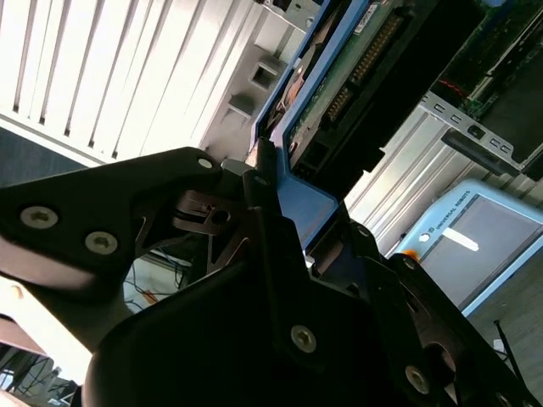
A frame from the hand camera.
estimated depth of the disk at column 361, row 64 (mm) ... 118
spatial distance the disk at column 361, row 64 to the spot at pixel column 362, row 262 (mm) ... 69
the spot at pixel column 387, row 78 camera range (mm) ... 115
the spot at pixel column 461, row 254 vs the spot at pixel column 377, row 131 closest ... spot at pixel column 377, row 131
the spot at pixel column 362, row 262 vs the spot at pixel column 414, row 253 farther ... spot at pixel column 414, row 253
distance camera to the spot at pixel column 373, row 297 (mm) ... 89
